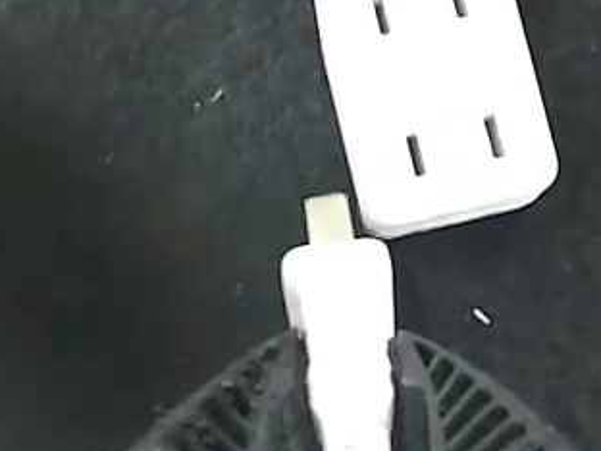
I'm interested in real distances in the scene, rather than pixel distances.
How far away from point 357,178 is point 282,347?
2.7cm

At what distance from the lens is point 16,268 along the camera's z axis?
0.500 ft

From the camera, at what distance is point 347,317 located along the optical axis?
0.424 ft

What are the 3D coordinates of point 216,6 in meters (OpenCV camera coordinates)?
(-0.014, -0.037, 0.154)

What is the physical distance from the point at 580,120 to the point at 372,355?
0.06 metres

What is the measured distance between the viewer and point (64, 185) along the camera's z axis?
15.3 cm

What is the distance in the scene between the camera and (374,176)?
0.13 metres

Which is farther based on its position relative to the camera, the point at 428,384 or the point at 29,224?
the point at 29,224

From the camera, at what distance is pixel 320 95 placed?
15.1 centimetres

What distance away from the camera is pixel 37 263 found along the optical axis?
15.2 cm

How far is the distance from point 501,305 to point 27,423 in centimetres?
8.1

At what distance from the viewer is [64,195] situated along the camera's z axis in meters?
0.15

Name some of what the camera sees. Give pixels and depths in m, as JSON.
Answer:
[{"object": "prongs", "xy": [322, 211], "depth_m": 0.137}, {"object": "outlet block", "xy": [426, 68], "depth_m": 0.130}, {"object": "white plug", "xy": [336, 290], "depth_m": 0.130}]

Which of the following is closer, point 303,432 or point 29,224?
point 303,432

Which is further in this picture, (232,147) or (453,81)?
(232,147)

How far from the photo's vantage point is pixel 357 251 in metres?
0.13

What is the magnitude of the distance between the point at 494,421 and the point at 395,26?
0.197 ft

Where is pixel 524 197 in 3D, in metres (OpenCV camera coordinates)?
(0.033, -0.004, 0.128)
